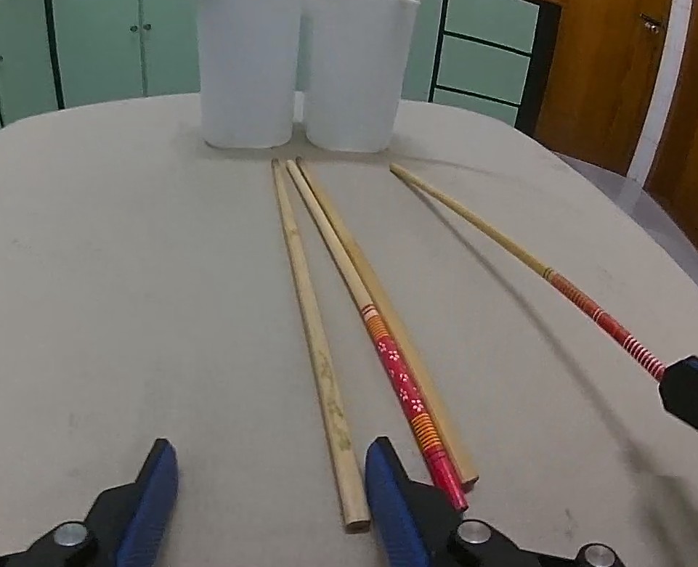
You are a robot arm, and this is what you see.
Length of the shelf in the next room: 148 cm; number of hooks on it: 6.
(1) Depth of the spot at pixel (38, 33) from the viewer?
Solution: 136.5 centimetres.
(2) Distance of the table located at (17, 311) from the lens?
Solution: 15.2 centimetres.
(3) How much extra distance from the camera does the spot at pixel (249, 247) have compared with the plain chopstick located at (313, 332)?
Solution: 4.4 centimetres.
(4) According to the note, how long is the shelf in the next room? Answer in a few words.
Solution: 148 cm
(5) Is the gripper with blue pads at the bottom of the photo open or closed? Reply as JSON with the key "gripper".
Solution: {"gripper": "open"}
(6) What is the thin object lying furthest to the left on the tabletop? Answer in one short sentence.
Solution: It is a plain wooden chopstick.
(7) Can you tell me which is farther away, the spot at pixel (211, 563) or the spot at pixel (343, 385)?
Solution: The spot at pixel (343, 385).
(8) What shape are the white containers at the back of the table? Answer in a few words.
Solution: Roughly cylindrical
